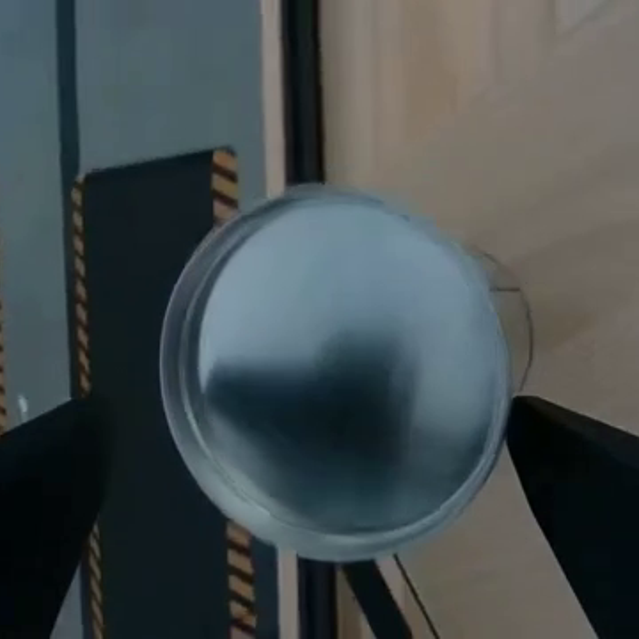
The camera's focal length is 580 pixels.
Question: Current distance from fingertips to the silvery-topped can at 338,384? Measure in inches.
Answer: About 0.4 in

